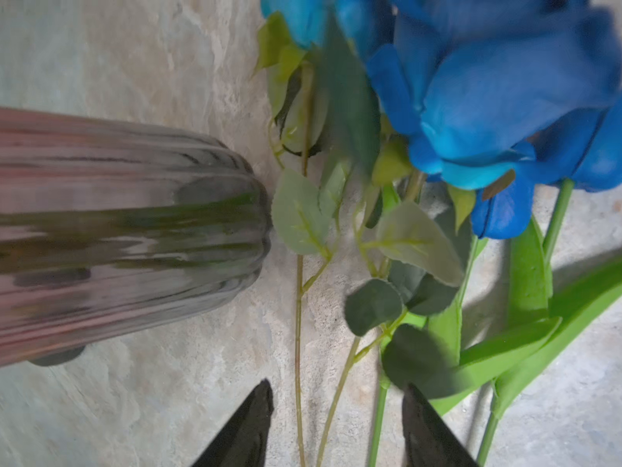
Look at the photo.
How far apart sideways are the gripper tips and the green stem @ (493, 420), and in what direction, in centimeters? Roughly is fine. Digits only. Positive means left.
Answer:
-9
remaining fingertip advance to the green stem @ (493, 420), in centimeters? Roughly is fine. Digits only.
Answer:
3
